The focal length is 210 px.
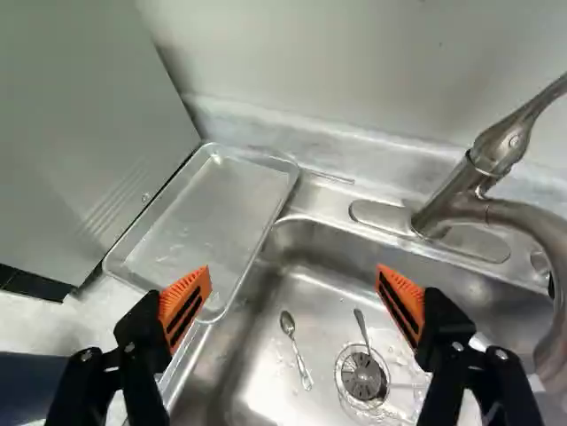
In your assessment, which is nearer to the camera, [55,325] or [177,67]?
[55,325]

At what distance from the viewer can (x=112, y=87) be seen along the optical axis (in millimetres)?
286

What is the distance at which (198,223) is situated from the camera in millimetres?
406

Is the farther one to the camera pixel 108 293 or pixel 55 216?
pixel 108 293

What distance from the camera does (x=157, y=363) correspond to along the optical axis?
113mm

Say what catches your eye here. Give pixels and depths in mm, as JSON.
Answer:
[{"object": "spoon", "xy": [288, 324], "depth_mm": 501}, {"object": "shallow metal tray", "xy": [213, 209], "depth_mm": 421}, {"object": "drain", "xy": [362, 377], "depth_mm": 457}]

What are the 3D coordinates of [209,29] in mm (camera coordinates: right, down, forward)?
(-132, -310, 334)

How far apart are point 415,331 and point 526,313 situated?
1.318 feet

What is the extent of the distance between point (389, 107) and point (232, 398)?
1.991 feet

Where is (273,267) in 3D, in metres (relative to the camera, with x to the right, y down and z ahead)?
(-0.041, 0.102, 0.482)

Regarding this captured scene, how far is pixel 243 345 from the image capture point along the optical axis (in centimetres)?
45.6

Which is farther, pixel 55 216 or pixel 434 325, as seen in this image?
pixel 55 216

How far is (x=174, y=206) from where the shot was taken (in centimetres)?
42.7

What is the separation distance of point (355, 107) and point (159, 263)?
0.428 meters

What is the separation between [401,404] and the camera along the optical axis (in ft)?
1.400

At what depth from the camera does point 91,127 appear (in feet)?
0.909

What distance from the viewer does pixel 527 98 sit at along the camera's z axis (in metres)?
0.258

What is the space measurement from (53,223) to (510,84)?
2.007 feet
